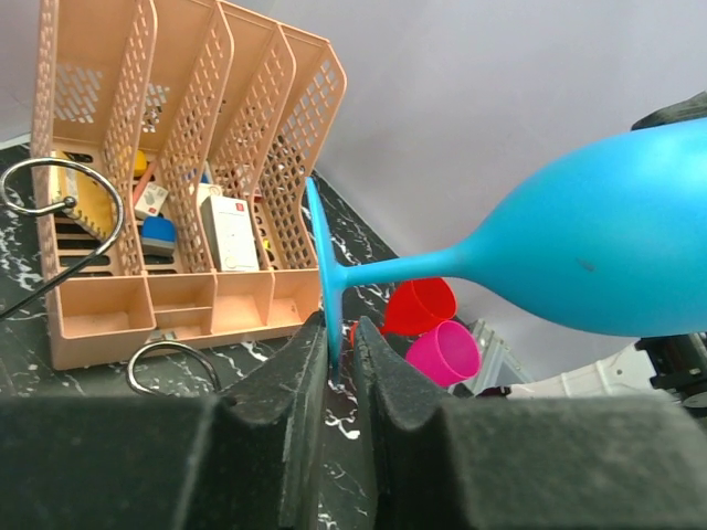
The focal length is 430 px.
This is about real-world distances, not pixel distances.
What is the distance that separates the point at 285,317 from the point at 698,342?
50.9 cm

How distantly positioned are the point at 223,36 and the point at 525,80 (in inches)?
18.59

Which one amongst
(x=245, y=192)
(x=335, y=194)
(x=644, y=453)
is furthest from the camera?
(x=335, y=194)

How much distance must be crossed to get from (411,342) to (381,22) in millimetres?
549

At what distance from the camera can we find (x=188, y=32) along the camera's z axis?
0.509 meters

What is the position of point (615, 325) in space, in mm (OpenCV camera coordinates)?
(94, 20, 149)

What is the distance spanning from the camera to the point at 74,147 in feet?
1.937

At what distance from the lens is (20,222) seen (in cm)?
51.2

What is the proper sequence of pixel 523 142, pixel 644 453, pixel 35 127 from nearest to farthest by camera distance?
pixel 644 453 → pixel 35 127 → pixel 523 142

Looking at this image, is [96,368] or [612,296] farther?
[96,368]

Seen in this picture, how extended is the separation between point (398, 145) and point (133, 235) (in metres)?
0.520

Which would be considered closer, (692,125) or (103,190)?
(692,125)

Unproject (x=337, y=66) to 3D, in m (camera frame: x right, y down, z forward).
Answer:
(-0.011, -0.271, 0.581)

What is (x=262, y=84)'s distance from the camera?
0.574 m

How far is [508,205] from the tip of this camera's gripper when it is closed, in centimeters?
7.4

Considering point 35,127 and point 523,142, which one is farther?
point 523,142

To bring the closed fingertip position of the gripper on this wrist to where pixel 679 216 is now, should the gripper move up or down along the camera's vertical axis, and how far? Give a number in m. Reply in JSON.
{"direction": "up", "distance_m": 0.035}

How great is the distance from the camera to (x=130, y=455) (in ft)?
0.101

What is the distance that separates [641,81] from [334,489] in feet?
2.346

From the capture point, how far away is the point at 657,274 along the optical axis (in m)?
0.135

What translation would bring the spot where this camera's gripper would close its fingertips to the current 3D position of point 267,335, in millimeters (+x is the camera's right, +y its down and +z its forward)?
(-107, 75, 458)

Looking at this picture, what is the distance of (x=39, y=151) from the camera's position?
469mm

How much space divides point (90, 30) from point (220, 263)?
0.960ft

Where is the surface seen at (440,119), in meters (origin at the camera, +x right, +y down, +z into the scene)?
(0.170, -0.265, 0.774)

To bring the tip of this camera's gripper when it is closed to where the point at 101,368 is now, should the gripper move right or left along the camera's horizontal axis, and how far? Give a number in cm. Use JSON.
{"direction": "left", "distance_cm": 27.2}

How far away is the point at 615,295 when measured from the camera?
5.58 inches

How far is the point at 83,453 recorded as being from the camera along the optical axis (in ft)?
0.102
